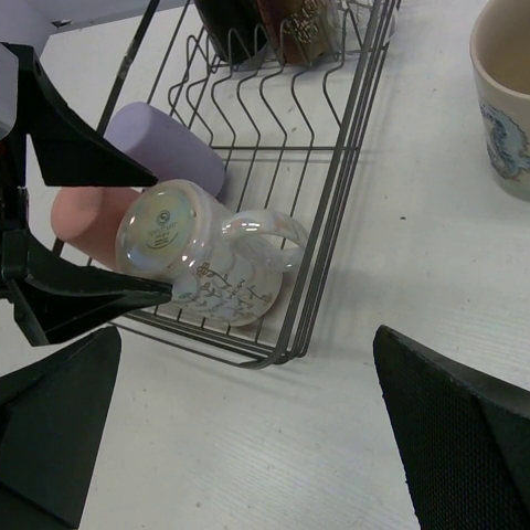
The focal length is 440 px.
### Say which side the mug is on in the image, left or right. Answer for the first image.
left

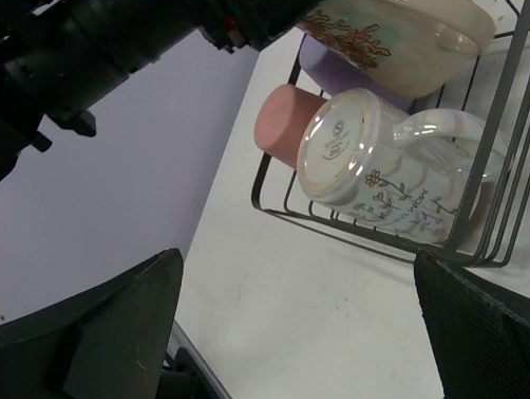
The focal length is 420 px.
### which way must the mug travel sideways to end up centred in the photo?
left

